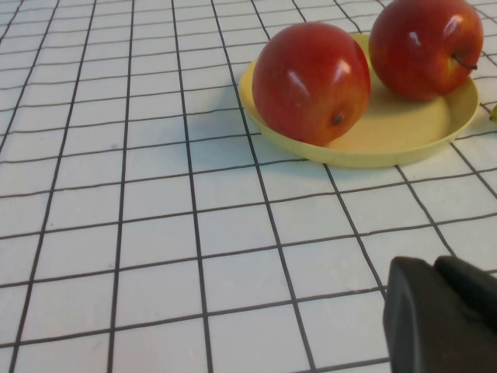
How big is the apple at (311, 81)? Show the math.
Actual size ~ 7.5 cm
Edge pixels: (295, 139), (328, 24)
Size in pixels = sqrt((328 - 295)**2 + (139 - 24)**2) = 120 px
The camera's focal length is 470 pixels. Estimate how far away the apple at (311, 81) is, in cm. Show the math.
Depth = focal length * actual size / size in pixels = 470 * 7.5 / 120 = 29.4 cm
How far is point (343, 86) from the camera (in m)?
0.290
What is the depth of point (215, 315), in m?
0.240
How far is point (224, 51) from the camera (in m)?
0.454
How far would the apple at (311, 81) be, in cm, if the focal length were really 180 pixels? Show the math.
Depth = focal length * actual size / size in pixels = 180 * 7.5 / 120 = 11.2 cm
